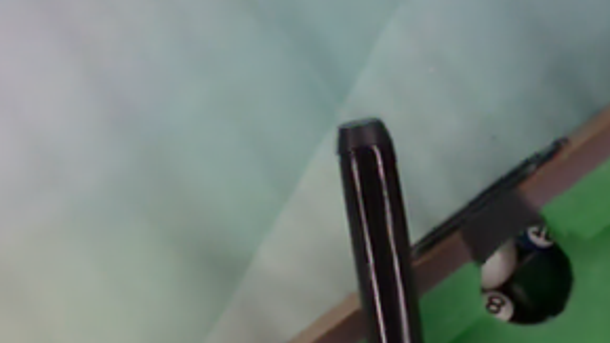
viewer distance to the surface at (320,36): 39 centimeters
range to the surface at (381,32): 39 centimeters
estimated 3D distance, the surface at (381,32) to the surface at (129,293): 15 centimeters
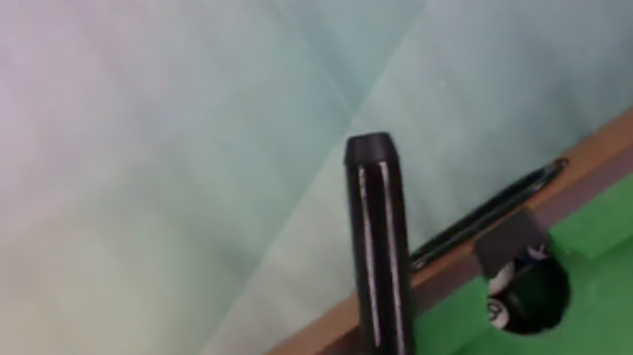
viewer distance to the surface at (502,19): 33 centimeters
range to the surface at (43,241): 34 centimeters
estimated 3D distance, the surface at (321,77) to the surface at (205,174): 6 centimeters
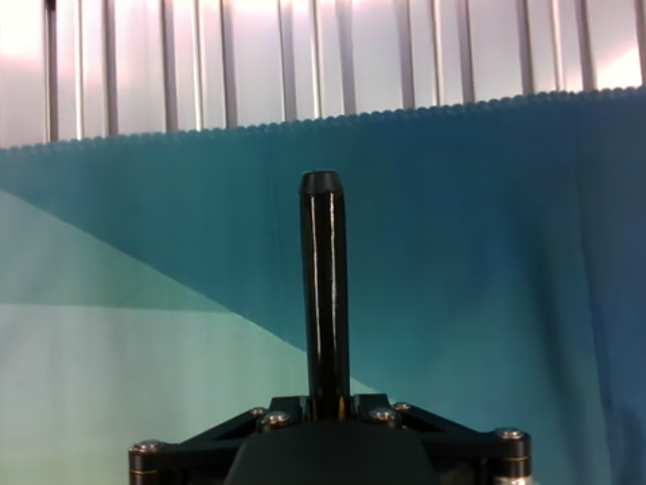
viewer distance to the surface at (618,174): 40 centimeters
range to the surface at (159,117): 41 centimeters
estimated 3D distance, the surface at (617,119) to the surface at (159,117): 30 centimeters
